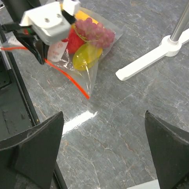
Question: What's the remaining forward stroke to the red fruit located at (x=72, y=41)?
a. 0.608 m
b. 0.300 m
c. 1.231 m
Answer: b.

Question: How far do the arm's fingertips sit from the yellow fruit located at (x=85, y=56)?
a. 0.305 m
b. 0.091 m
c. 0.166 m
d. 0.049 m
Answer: a.

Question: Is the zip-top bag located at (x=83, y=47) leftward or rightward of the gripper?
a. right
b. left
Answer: b.

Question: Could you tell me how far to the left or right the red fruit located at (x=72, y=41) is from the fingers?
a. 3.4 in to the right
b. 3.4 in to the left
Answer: b.

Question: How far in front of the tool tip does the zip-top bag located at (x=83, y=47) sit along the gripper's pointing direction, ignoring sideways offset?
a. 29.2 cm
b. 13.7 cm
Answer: a.

